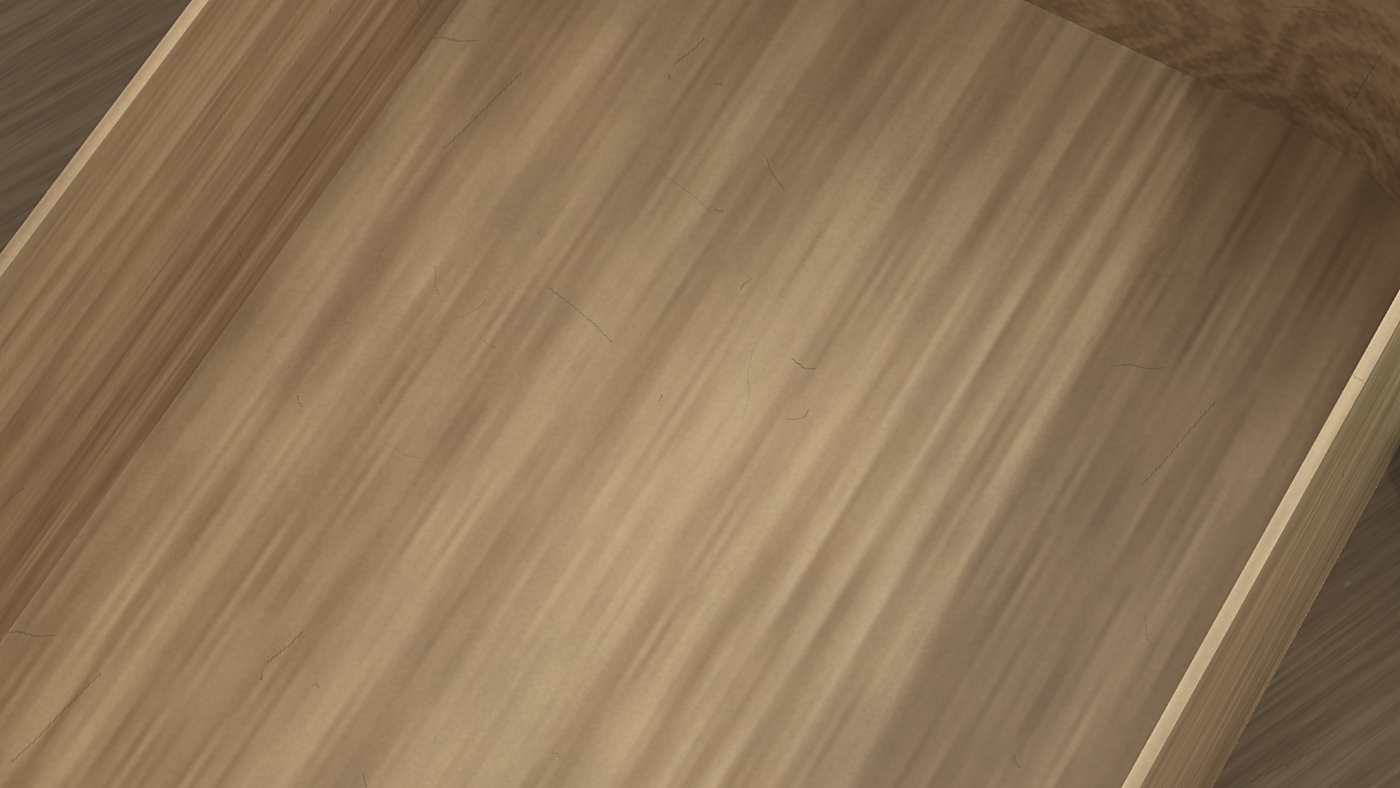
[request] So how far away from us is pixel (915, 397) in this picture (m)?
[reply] 0.698 m
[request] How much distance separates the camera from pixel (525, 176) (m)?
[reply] 0.717 m
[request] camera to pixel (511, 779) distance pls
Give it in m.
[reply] 0.663 m
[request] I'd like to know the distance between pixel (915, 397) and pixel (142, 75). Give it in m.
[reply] 0.142 m
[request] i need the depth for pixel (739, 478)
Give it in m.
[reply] 0.690 m
